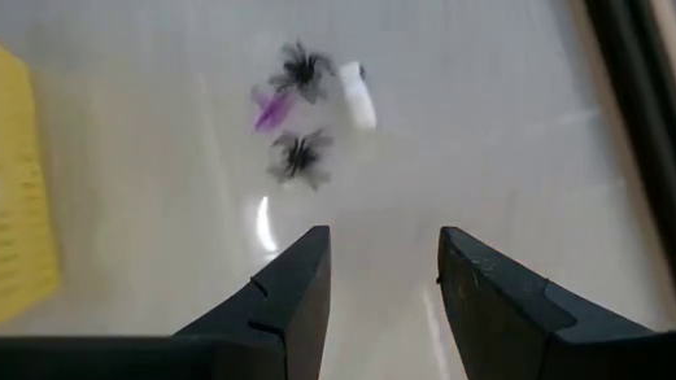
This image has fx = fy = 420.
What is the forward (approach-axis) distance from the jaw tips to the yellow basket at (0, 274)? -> 0.058 m
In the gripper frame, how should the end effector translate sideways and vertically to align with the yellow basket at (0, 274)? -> left: 0.163 m / down: 0.046 m
